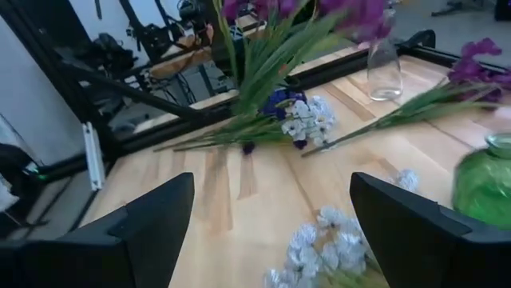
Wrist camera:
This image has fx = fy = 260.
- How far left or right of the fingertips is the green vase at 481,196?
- right: 7.4 inches
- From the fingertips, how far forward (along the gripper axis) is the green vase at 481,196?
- 3.8 inches
